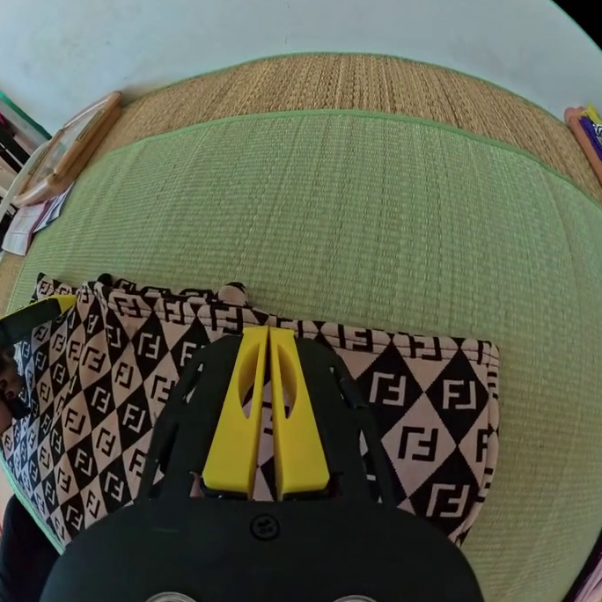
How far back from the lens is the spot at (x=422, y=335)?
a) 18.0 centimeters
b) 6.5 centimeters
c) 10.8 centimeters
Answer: a)
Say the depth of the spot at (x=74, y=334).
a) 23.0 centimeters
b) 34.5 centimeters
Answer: a)
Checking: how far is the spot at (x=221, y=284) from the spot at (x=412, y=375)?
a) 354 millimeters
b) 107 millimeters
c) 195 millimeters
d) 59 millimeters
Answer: c)
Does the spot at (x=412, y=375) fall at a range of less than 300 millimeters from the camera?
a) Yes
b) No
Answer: a)
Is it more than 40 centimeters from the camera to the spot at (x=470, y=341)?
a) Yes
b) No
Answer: b)
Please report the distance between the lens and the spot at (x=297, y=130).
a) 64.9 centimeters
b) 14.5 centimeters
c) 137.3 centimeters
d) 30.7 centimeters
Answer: d)
